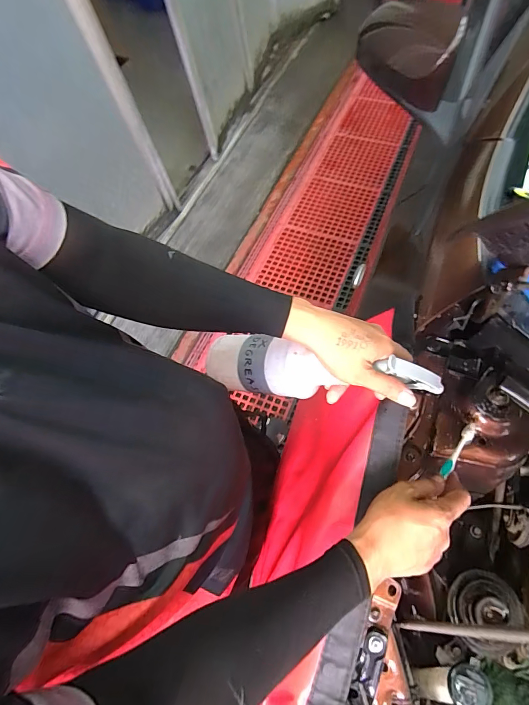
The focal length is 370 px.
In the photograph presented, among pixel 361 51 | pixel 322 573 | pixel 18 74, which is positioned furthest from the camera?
pixel 18 74

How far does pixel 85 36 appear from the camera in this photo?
47.67 inches

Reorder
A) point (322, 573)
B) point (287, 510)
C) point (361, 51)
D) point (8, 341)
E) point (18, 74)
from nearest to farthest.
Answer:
point (8, 341) → point (322, 573) → point (287, 510) → point (361, 51) → point (18, 74)

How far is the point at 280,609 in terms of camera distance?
1.091 ft

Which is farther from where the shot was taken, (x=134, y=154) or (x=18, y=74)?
(x=134, y=154)

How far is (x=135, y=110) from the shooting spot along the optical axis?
4.885 feet

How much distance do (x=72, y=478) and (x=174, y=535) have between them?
0.13 meters

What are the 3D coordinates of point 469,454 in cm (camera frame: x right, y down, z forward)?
(29.4, 14.2, 49.9)

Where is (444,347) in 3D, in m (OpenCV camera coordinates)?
(0.283, -0.010, 0.544)

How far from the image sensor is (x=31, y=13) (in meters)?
1.15

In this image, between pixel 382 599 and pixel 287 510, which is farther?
pixel 287 510

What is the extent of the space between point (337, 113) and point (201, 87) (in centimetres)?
83.8

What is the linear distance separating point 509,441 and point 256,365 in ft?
1.21

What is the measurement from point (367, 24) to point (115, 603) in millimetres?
922

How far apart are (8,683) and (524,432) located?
580 millimetres

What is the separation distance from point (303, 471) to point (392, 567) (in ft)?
0.75

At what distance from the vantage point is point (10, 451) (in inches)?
8.90

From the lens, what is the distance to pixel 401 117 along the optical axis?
1863 millimetres

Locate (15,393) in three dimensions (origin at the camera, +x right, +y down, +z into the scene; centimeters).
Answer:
(-14.2, 2.3, 23.3)

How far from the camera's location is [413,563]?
0.37m

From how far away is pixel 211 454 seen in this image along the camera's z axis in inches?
15.37

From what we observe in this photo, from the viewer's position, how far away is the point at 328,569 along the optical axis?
0.35m
